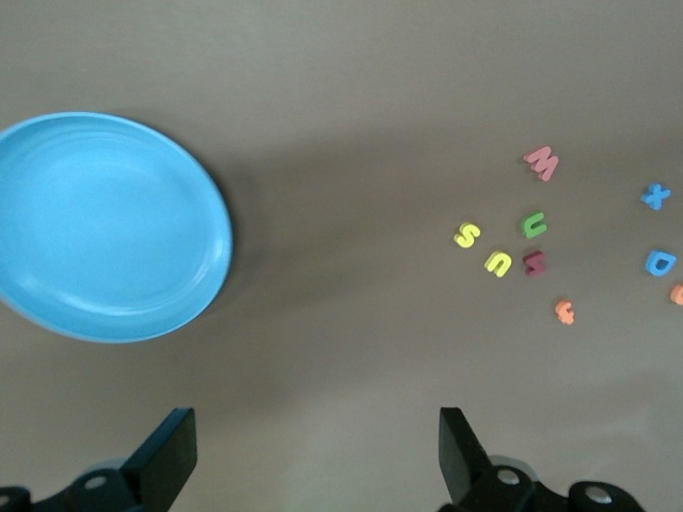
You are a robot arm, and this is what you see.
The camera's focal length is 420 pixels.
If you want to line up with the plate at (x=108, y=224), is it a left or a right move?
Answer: left
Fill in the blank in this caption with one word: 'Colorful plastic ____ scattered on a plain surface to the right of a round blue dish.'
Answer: Letters
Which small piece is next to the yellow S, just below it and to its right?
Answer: Another yellow letter-shaped piece is just below and to the right of the yellow S.
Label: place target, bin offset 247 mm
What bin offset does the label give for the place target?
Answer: 247 mm
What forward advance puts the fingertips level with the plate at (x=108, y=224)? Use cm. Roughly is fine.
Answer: 19 cm
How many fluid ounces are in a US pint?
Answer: 16 fluid ounces
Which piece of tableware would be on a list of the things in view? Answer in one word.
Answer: Plate
